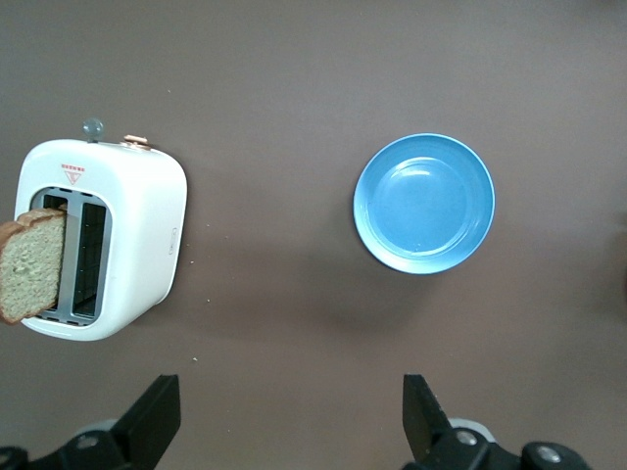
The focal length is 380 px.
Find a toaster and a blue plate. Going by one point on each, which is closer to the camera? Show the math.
Toaster: at (120, 191), depth: about 39.6 cm
Blue plate: at (423, 205), depth: about 55.0 cm
Compare the depths: 39.6 < 55.0
Answer: toaster
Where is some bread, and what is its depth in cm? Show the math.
Pixel: (31, 240)
Opposite edges: (32, 210), (32, 315)
Size in the image = 315 - 210 = 105 px
Actual size: about 11.0 cm
Distance = focal length * actual size / size in the image = 380 * 11.0 / 105 = 39.8 cm
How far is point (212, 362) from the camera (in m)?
0.602
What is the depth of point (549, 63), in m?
0.523
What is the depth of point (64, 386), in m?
0.612
